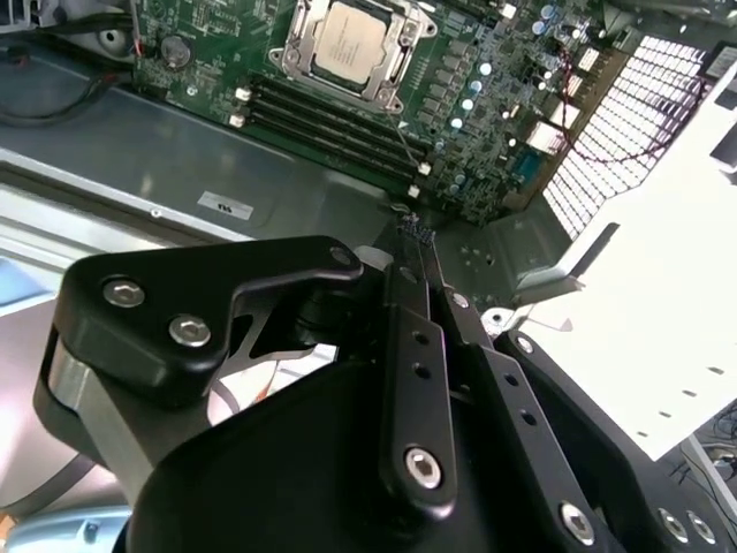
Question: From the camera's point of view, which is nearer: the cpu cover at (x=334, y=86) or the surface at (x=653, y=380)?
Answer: the cpu cover at (x=334, y=86)

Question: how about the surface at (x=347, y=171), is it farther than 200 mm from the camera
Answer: yes

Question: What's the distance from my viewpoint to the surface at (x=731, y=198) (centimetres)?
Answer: 38.5 cm

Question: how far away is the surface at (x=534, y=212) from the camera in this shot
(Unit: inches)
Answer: 12.7 in

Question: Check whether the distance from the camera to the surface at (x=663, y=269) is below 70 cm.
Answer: yes

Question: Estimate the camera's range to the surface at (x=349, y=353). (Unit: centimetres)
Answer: 11.3 cm

